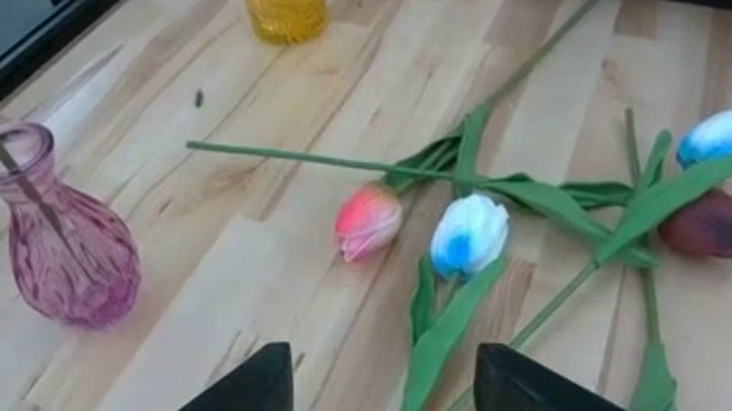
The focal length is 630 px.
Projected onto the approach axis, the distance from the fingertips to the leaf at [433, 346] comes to 6.7 in.
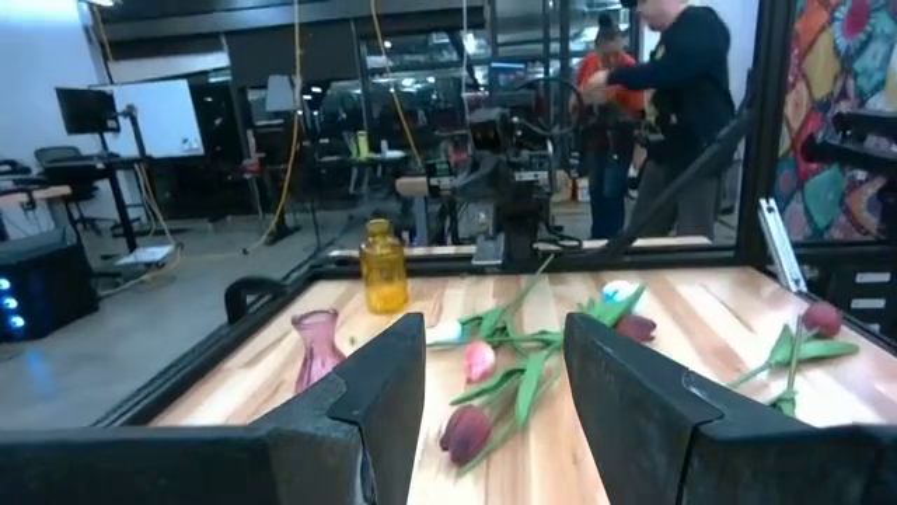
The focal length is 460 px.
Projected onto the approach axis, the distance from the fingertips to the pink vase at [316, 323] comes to 8.8 in.
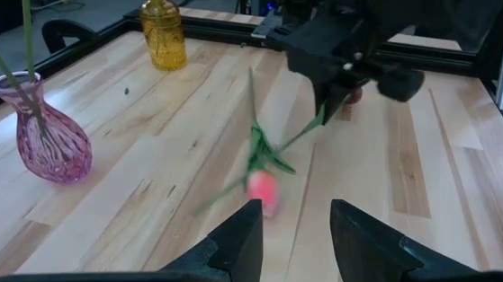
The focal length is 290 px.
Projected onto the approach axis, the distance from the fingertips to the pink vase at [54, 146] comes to 6.6 in.
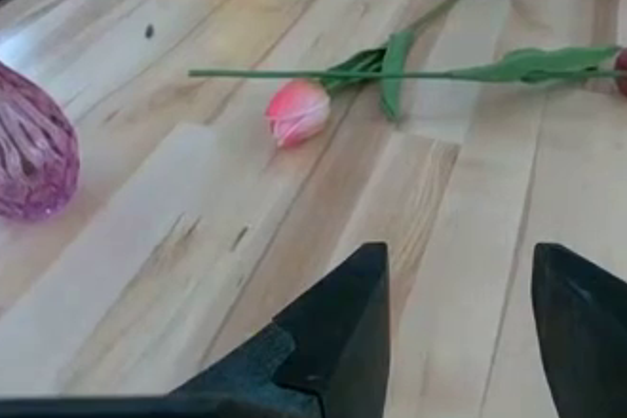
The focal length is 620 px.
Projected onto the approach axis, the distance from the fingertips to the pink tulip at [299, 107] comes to 9.9 in.
